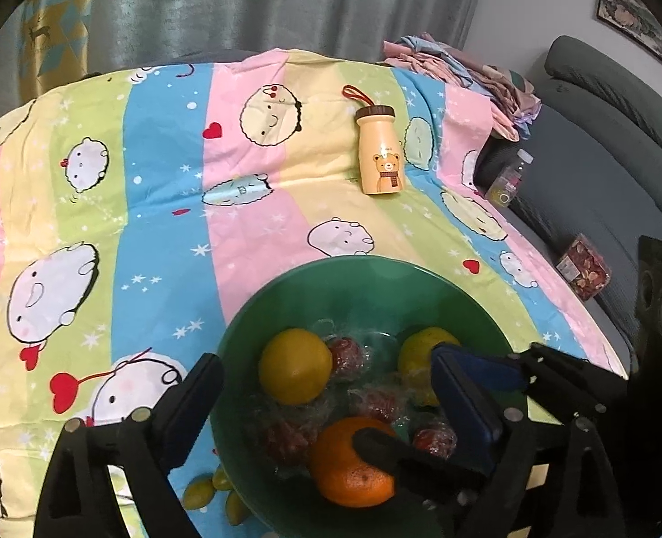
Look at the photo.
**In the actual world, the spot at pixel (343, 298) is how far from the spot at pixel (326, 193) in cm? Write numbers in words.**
Twenty-three centimetres

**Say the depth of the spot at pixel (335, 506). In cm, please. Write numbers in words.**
Thirteen centimetres

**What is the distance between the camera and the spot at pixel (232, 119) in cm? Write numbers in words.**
Thirty-two centimetres

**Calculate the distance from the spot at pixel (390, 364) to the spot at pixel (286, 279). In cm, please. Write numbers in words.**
Twelve centimetres

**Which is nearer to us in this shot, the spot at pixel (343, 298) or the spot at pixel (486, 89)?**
The spot at pixel (343, 298)

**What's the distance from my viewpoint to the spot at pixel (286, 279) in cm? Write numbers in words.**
Eighteen centimetres

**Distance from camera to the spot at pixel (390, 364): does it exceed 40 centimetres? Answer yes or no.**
No

